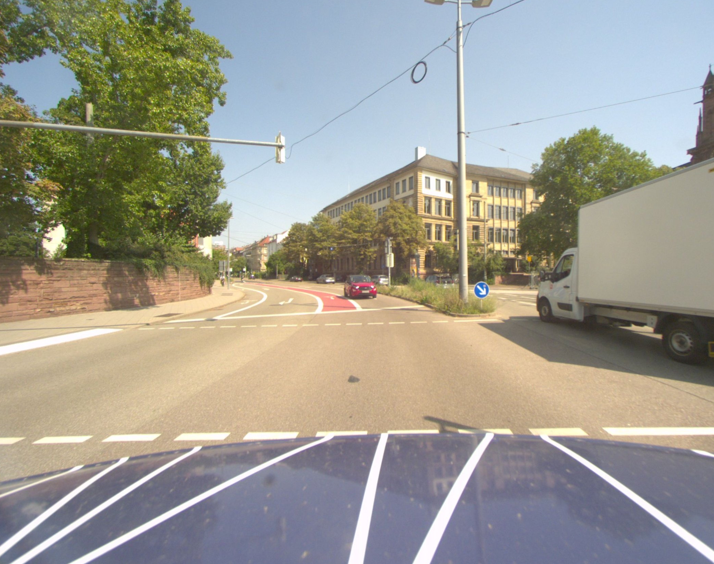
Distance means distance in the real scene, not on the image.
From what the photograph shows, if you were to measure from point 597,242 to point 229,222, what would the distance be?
32524 millimetres

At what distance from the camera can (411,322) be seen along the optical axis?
10.9m

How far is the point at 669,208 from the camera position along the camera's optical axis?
481 centimetres

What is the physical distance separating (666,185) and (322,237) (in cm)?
6499

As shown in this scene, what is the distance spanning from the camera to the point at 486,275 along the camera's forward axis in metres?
41.9

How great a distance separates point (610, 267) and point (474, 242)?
167ft

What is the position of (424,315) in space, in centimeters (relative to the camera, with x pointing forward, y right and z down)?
(1249, 282, 135)

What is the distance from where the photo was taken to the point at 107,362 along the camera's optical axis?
7252mm

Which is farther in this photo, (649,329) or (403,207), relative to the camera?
(403,207)

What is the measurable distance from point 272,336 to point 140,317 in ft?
28.7

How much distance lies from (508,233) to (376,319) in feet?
180

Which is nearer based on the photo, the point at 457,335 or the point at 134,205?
the point at 457,335

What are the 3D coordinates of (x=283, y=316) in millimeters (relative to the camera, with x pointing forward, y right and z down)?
(14064, -3152, 1488)

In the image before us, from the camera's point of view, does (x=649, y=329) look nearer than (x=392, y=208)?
Yes

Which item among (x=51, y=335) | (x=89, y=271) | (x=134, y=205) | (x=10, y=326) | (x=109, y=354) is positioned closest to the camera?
(x=109, y=354)

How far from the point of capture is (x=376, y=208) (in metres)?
63.1

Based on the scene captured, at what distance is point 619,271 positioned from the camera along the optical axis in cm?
596

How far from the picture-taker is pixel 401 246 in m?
42.0

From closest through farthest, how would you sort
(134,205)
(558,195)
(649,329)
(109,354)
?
(649,329) → (109,354) → (134,205) → (558,195)

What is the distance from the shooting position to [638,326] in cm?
606

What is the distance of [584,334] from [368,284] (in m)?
13.8

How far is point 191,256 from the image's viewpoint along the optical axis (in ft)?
90.6

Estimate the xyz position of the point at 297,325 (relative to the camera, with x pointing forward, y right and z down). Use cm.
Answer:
(1136, -205, 153)
